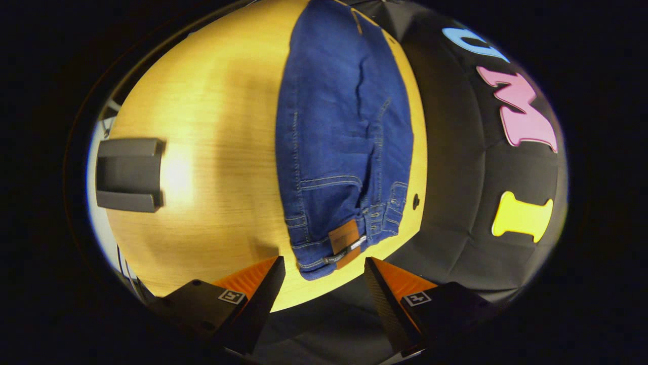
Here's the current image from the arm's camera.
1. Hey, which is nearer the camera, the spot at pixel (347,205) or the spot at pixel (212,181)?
the spot at pixel (212,181)
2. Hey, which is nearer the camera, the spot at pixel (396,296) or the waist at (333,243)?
the spot at pixel (396,296)
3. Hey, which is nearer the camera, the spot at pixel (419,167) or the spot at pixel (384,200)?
the spot at pixel (384,200)
